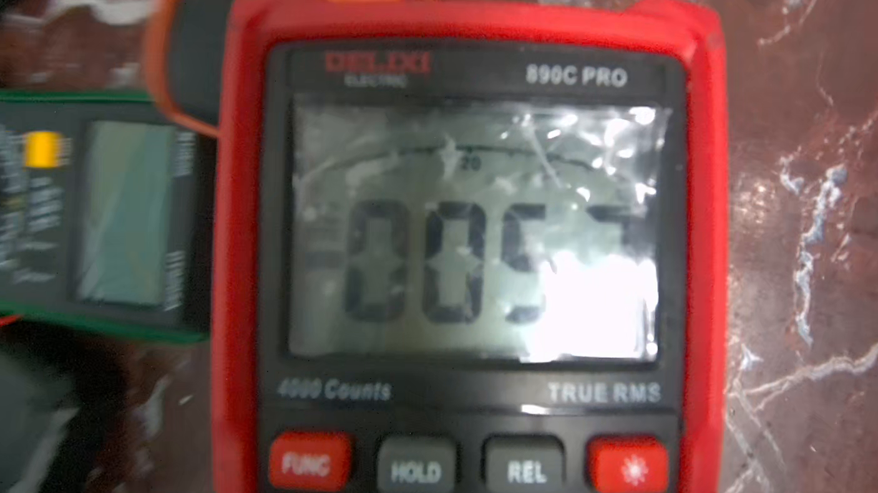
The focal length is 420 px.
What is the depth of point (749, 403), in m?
0.145
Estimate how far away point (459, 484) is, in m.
0.060
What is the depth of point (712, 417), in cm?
6.1
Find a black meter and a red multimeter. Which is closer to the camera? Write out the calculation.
Black meter: at (59, 186), depth ~ 15.6 cm
Red multimeter: at (471, 202), depth ~ 6.3 cm
Depths: 6.3 < 15.6
Closer to the camera: red multimeter
